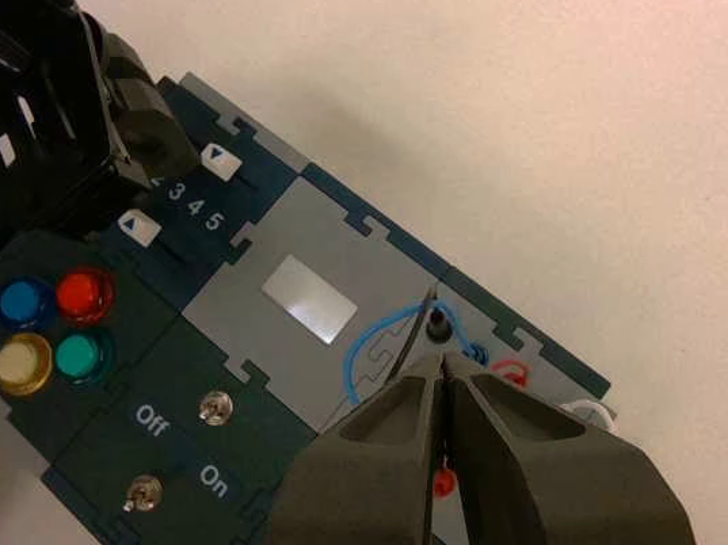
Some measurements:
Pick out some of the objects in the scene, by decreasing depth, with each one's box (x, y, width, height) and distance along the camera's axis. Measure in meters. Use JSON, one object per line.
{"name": "red push button", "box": [56, 266, 58, 59], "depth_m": 0.303}
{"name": "green push button", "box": [56, 334, 46, 44], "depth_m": 0.297}
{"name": "black plug", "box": [426, 308, 27, 36], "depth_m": 0.285}

